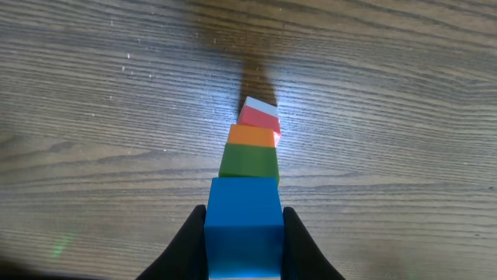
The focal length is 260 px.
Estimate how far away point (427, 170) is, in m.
0.223
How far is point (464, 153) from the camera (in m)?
0.215
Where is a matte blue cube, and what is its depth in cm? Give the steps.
Pixel: (244, 226)
Edges: (204, 228), (283, 226)
Span in the image = √((283 − 204)² + (228 − 226)²) = 79 px
Actual span ≈ 2.4 cm
Depth = focal length × actual span ÷ span in the image = 260 × 2.4 ÷ 79 = 7.9 cm
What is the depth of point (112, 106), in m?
0.203
